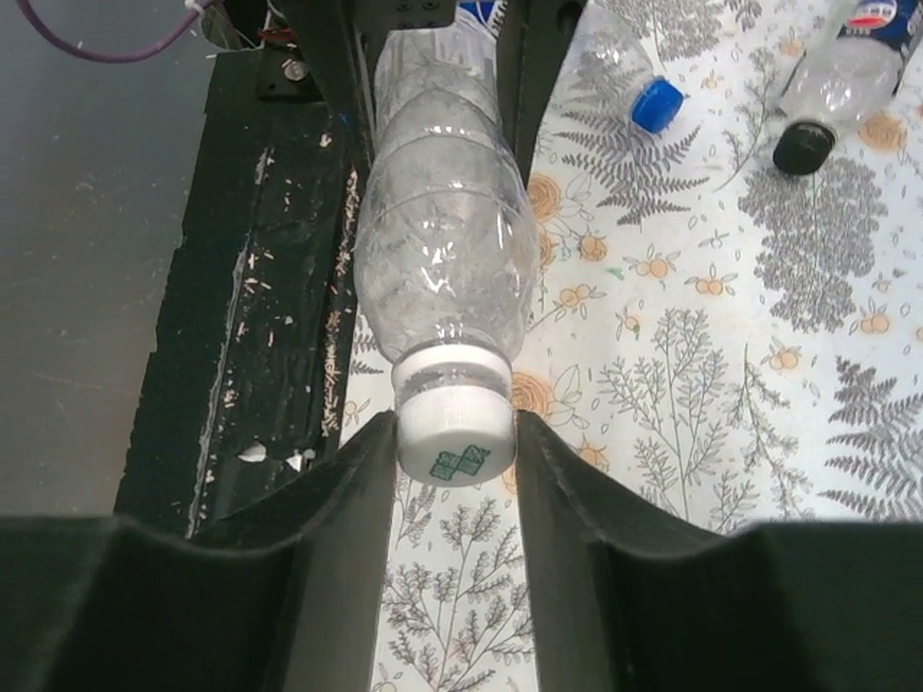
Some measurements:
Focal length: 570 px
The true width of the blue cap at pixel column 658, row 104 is 27 mm.
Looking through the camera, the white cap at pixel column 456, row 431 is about 131 mm away.
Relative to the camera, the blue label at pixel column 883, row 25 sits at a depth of 333 mm.
